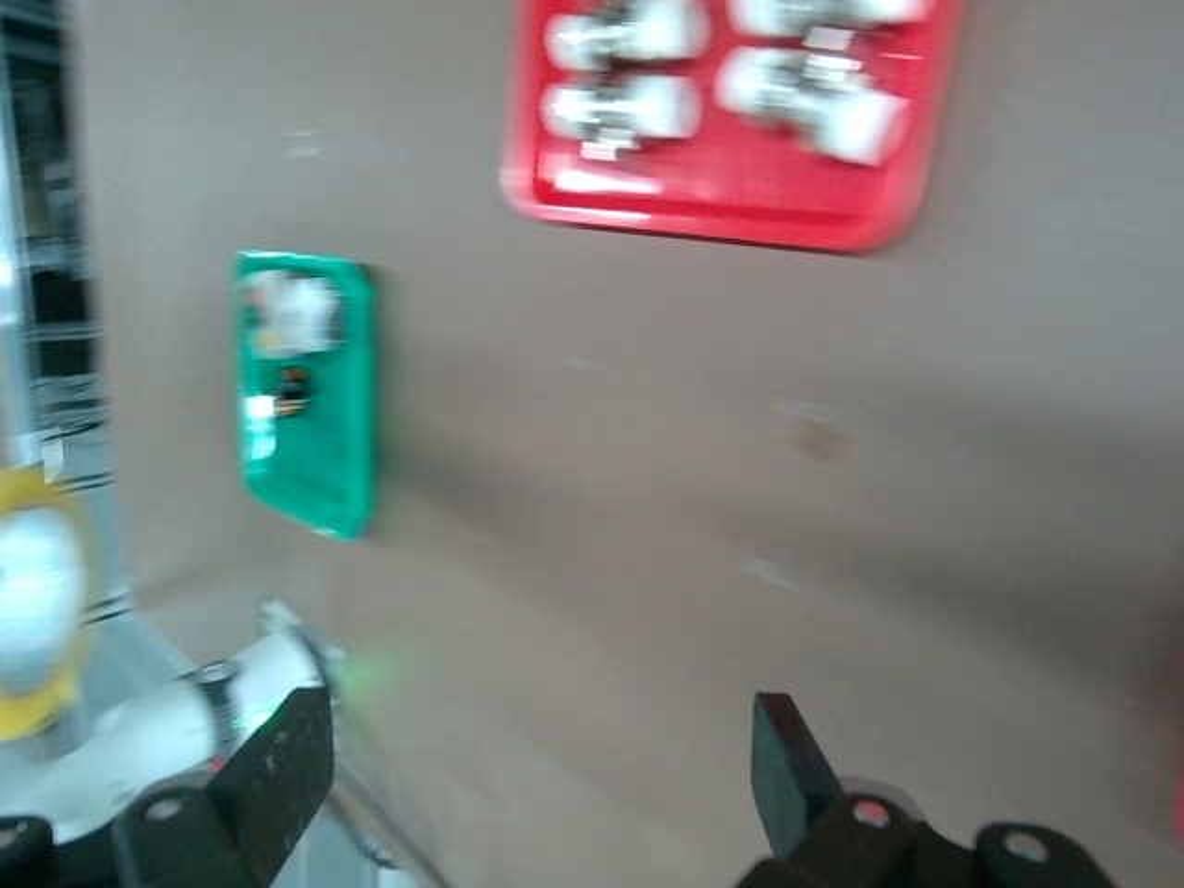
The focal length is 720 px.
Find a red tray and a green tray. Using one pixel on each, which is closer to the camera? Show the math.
Red tray: at (715, 187), depth ≈ 53.4 cm
Green tray: at (350, 398), depth ≈ 83.5 cm
Compare the depths: 53.4 < 83.5
Answer: red tray
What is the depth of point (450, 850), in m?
0.894
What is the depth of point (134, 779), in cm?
83.6
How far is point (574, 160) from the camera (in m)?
0.602
